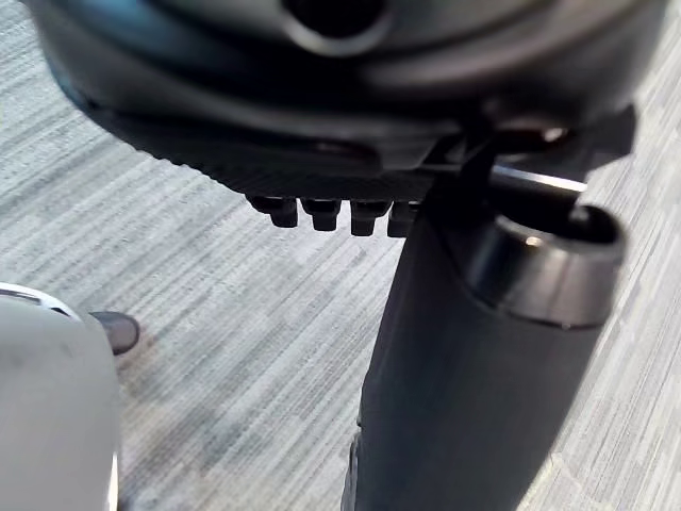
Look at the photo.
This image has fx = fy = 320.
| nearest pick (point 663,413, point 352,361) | point 352,361 |
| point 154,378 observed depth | 465 millimetres |
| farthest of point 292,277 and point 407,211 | point 292,277 |
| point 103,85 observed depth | 40 millimetres |
